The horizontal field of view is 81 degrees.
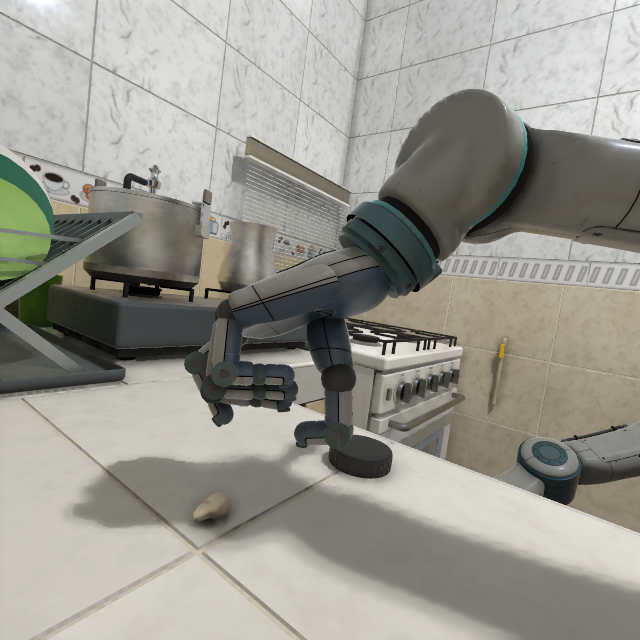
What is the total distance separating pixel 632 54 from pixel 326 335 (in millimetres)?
1420

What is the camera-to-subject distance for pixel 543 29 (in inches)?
46.73

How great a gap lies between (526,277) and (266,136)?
3.188 feet

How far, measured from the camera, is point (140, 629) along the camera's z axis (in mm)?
150

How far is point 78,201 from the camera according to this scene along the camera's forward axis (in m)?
0.844

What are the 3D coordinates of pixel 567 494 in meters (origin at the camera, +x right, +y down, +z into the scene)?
(0.407, 0.287, 0.614)

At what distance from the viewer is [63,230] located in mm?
529

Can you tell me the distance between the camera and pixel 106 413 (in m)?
0.361

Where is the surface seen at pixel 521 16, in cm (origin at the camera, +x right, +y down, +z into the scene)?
(66.2, -99.8, 122.5)

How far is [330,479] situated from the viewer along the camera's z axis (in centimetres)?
29.4

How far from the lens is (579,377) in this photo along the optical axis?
1.113 metres

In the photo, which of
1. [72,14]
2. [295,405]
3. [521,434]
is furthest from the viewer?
[521,434]

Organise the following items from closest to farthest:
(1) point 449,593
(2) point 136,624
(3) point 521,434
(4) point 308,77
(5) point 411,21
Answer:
1. (2) point 136,624
2. (1) point 449,593
3. (3) point 521,434
4. (4) point 308,77
5. (5) point 411,21

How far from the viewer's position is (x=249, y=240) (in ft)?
2.786

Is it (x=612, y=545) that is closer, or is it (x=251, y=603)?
(x=251, y=603)

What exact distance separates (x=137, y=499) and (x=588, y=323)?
1.260 meters

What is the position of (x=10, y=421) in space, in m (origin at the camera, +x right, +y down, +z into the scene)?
(-0.263, 0.086, 0.317)

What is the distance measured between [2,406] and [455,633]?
1.317ft

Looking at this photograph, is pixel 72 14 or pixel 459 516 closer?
pixel 459 516

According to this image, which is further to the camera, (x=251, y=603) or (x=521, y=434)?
(x=521, y=434)

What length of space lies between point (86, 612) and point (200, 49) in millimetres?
1242

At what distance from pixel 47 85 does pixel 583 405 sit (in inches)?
61.76

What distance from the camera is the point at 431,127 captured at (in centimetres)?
23.1
